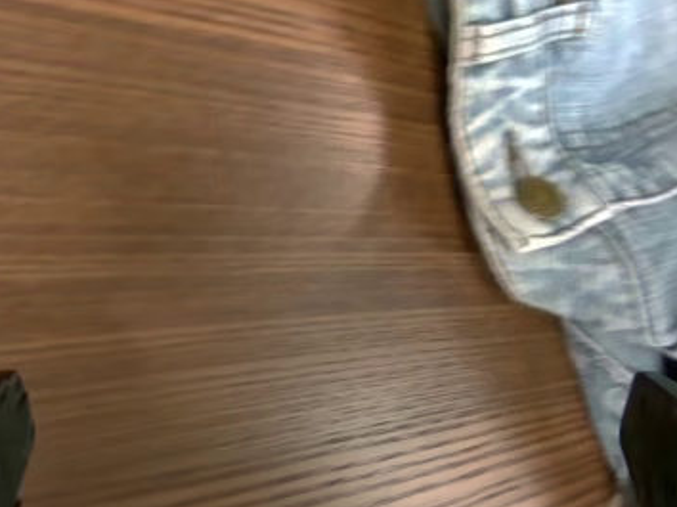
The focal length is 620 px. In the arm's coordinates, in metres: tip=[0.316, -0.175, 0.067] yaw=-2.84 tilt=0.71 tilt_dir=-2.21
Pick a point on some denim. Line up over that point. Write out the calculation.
Denim: pixel (647, 16)
Going straight down, the gripper lands at: (144, 294)
Gap right in the picture ≈ 0.184 m
Gap up in the picture ≈ 0.090 m
Picture right, in the arm's axes = (cos(yaw), sin(yaw)) = (cos(-2.84), sin(-2.84)) = (-0.955, -0.297)
Picture up, in the arm's axes = (-sin(yaw), cos(yaw)) = (0.297, -0.955)
Move = gap right × picture right + gap up × picture up = 0.184 × (-0.955, -0.297) + 0.090 × (0.297, -0.955) = (-0.149, -0.141) m
Target = tip + move = (0.316, -0.175) + (-0.149, -0.141) = (0.167, -0.316) m
Distance to move = √((-0.149)² + (-0.141)²) = 0.205 m
Lined up before moving (within 0.02 m)? 0.205 ≥ 0.02, so no
